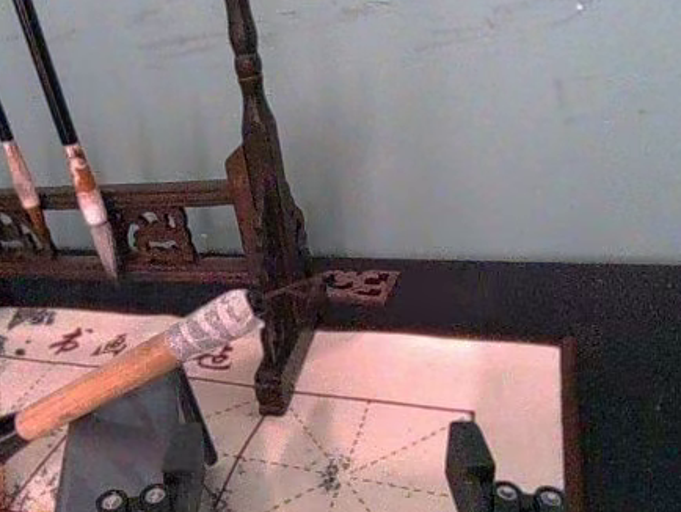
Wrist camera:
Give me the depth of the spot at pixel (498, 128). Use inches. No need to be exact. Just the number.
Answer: 15
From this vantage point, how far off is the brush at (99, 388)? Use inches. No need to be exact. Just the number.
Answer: 8
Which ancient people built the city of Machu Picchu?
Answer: The Inca
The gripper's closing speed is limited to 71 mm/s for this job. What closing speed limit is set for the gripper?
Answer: The gripper's closing speed limit is 71 mm/s.
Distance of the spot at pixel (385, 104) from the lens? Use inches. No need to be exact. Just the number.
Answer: 15
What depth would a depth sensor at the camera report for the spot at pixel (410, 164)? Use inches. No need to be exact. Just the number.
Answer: 16
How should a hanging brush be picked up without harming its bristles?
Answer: Grip it gently by the handle.
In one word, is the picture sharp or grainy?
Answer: Grainy
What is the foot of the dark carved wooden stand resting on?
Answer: It is resting on the pale sheet with dashed grid lines.
